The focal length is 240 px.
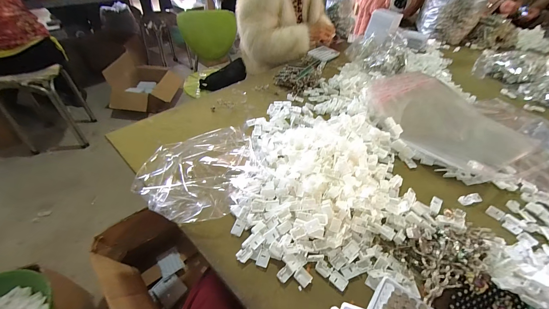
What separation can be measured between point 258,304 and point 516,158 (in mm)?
766

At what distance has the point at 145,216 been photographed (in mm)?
947

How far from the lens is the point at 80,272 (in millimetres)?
1095

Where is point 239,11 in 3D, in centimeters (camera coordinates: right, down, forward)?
(-15.7, -63.4, 105.6)

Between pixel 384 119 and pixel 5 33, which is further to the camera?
pixel 5 33

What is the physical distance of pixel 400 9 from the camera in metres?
1.423

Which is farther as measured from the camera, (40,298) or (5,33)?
(5,33)

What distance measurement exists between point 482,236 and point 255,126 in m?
0.553

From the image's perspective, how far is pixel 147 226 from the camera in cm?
96.4

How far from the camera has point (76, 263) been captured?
3.638 feet

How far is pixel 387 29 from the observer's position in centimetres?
125.2

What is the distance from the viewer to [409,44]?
1217 millimetres

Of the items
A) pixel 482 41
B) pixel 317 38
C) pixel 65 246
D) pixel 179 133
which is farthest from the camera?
pixel 482 41

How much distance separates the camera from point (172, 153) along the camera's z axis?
1.688 ft

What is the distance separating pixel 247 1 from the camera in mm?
1014

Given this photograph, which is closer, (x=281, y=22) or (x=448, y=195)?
(x=448, y=195)

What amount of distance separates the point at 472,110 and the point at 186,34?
143.3 cm

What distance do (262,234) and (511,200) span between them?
0.572 meters

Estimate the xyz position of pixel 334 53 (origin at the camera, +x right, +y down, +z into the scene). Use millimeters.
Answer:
(276, -461, 1084)

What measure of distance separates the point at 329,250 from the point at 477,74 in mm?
1200

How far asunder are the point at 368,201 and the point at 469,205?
25.9 centimetres

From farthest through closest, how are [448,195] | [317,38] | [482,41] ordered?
[482,41] > [317,38] > [448,195]

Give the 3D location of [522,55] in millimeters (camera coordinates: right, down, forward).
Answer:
(1039, -415, 998)
